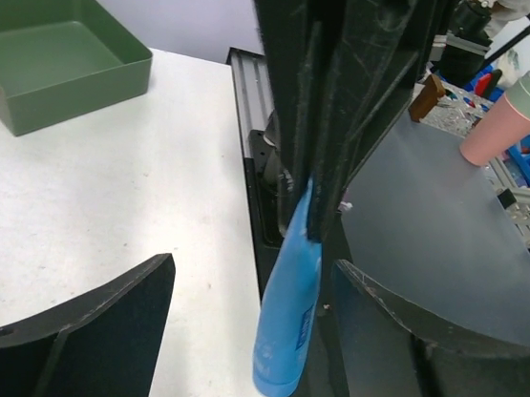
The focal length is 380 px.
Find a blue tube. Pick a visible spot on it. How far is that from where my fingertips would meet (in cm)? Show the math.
Where the fingertips would meet: pixel (250, 266), depth ≈ 14.9 cm
Blue tube: pixel (291, 289), depth ≈ 14.9 cm
Forward = object depth − fingertip depth = 14.9 − 14.9 = 0.0 cm
Right of the fingertips ≈ 1.6 cm
Down from the fingertips ≈ 0.9 cm
Total distance = √(forward² + right² + down²) = √(0.0² + 1.6² + 0.9²) = 1.8 cm
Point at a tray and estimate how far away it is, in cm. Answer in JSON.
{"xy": [50, 58], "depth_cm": 51.3}
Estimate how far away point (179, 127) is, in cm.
52.9
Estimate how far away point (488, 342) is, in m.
0.070
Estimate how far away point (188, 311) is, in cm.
38.6
